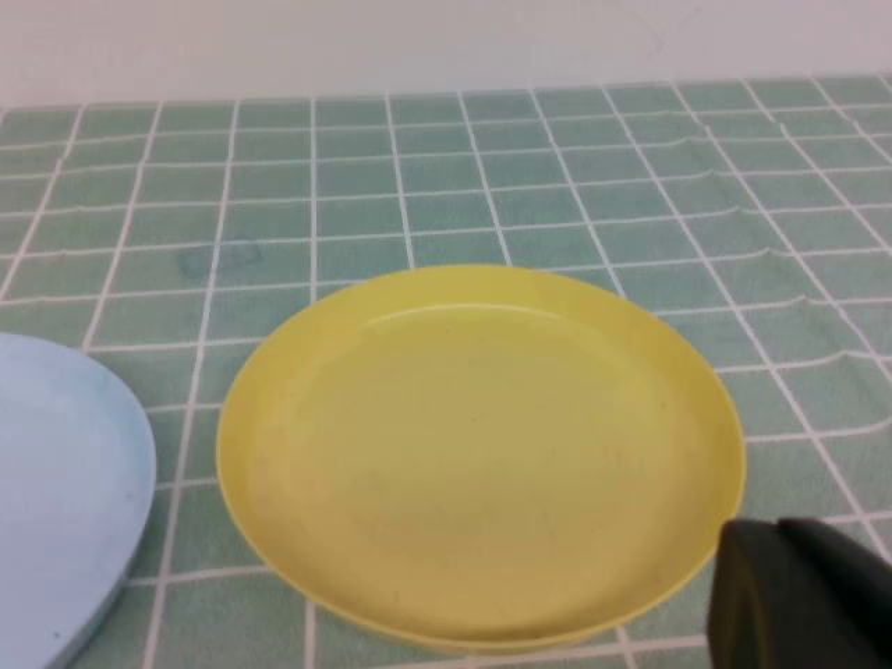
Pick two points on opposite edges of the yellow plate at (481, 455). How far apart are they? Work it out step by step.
Real span ≈ 18.6 cm
Edge pixels: (216, 459), (744, 459)
Span in the image = 744 - 216 = 528 px
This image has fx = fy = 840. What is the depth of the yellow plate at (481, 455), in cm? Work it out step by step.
Depth = focal length * real span / span in the image = 840 * 18.6 / 528 = 29.6 cm
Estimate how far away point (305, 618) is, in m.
0.27
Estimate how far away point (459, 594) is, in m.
0.28
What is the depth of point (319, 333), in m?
0.36
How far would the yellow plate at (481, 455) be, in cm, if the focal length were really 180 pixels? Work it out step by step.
Depth = focal length * real span / span in the image = 180 * 18.6 / 528 = 6.3 cm
